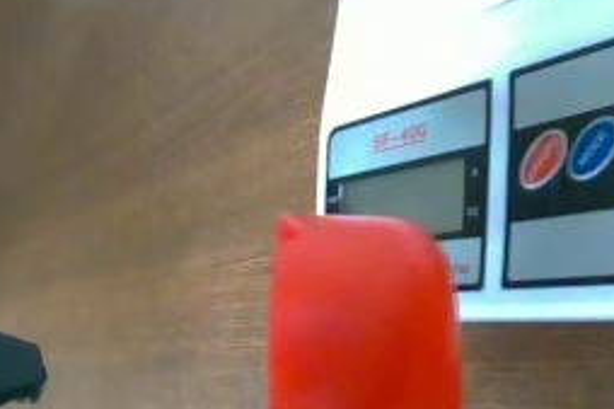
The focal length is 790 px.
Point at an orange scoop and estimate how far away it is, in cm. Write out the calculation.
Position in the image: (366, 330)
Edge pixels: (269, 394), (460, 401)
Span in the image = sqrt((460 - 269)**2 + (401 - 394)**2) = 191 px
Actual span ~ 2.4 cm
Distance = focal length * actual span / span in the image = 790 * 2.4 / 191 = 9.9 cm
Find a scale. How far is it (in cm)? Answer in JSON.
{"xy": [595, 81], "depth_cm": 18.1}
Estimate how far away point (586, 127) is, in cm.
18.3
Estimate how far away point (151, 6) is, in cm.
47.5
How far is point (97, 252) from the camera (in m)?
0.470
